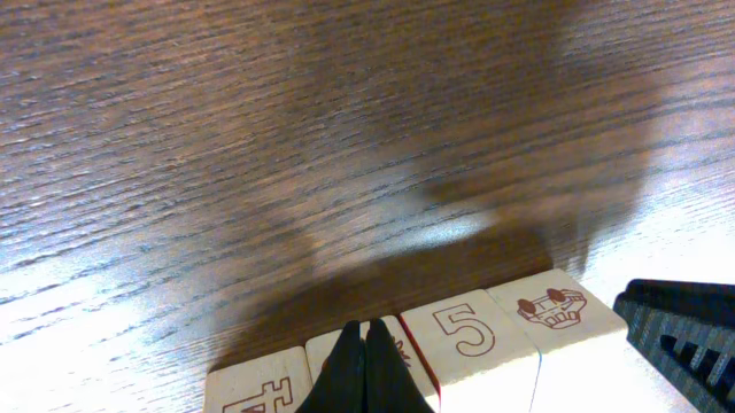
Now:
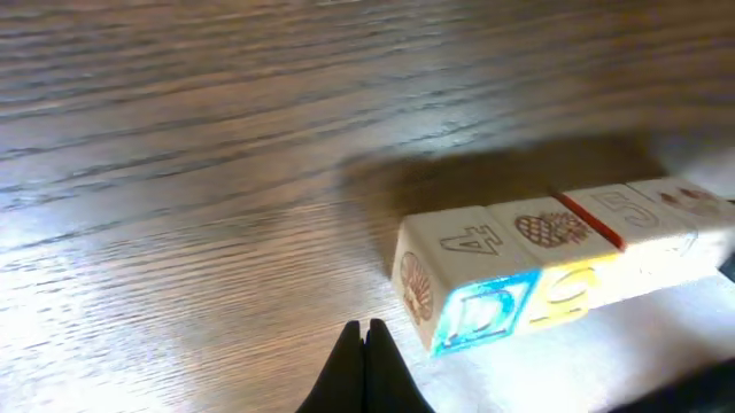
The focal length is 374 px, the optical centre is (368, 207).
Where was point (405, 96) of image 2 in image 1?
[199, 250]
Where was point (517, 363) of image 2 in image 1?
out of view
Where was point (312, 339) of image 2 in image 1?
out of view
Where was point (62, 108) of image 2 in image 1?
out of view
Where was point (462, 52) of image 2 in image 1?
[245, 202]
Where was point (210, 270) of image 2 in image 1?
out of view
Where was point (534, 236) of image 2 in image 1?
hidden
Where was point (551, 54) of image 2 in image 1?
[355, 184]
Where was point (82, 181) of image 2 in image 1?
out of view
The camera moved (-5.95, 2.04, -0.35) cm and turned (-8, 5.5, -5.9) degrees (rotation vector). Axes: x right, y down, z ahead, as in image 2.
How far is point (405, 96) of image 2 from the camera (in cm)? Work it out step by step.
In image 1: (199, 250)
Lens distortion: small
With the camera's turn undone = (199, 250) rotated by (8, -5.5, 5.9) degrees = (153, 178)
Shift in x = 153 - 405 = -252 px
Pixels from centre = 153 - 368 = -215 px
Depth = (focal length · move right - pixels from centre · move ahead) / shift = (374 · (-5.95) - (-215) · (-0.35)) / (-252) = (-2225.3 - 75.25) / (-252) = -2300.55 / (-252) = 9.1 cm
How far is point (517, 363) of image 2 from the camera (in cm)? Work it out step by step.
In image 1: out of view, so can't triangulate
Depth ≈ 21.2 cm
